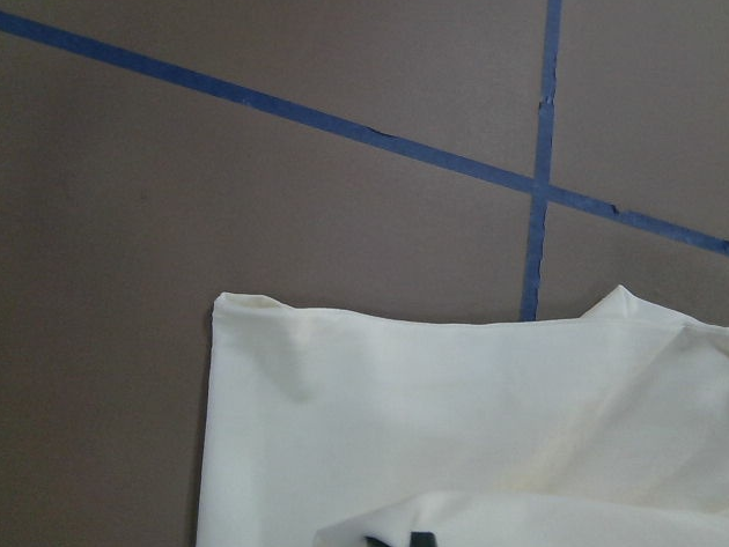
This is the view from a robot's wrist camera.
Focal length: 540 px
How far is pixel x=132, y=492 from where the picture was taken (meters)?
0.217

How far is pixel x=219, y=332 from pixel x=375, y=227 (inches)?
3.6

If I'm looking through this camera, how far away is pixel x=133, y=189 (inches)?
9.7

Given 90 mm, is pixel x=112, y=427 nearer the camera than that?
no

